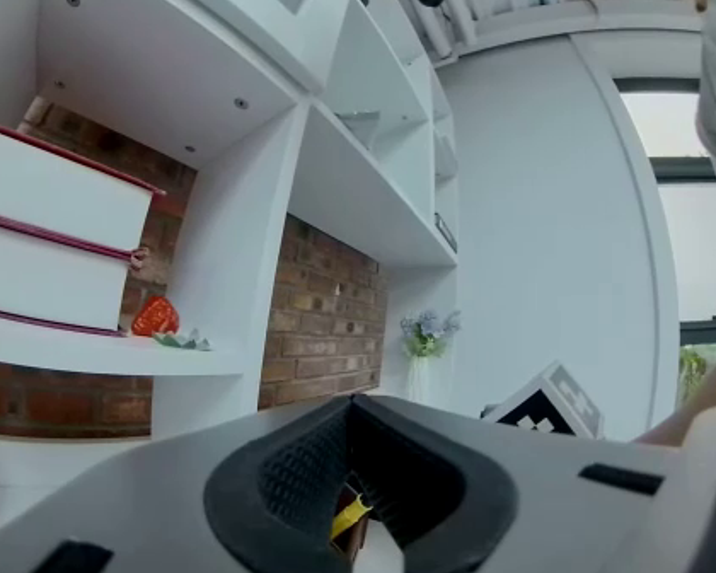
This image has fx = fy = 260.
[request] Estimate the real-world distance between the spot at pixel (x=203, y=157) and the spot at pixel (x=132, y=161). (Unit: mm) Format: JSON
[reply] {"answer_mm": 152}
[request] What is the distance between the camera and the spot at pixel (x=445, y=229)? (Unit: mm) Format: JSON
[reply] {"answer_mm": 643}
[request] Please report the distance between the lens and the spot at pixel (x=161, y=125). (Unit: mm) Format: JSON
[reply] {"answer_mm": 226}
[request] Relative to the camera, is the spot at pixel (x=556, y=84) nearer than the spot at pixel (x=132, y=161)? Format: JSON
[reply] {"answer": false}
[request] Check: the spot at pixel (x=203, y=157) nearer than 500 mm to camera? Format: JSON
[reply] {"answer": true}
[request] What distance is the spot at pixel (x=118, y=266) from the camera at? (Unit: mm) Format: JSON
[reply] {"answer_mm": 130}
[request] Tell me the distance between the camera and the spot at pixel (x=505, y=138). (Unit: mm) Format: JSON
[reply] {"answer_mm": 1048}
